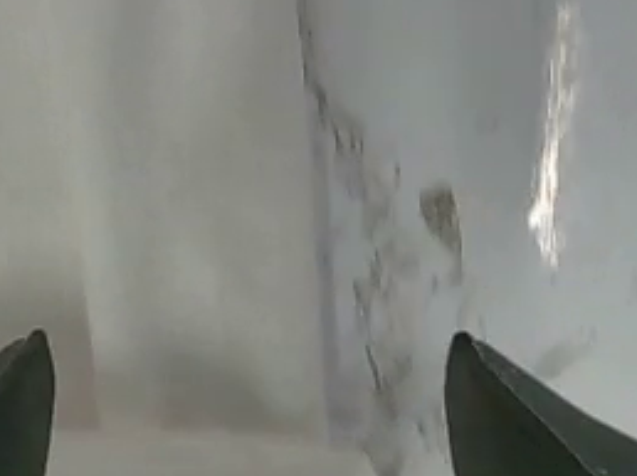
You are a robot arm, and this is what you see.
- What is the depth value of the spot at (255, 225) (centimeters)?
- 19.3 cm
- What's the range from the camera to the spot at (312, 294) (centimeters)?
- 19.9 cm
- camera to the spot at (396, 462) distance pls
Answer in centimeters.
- 21.4 cm
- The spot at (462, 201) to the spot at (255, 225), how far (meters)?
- 0.041 m
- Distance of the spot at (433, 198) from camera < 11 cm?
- no
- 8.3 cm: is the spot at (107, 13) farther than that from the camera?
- yes
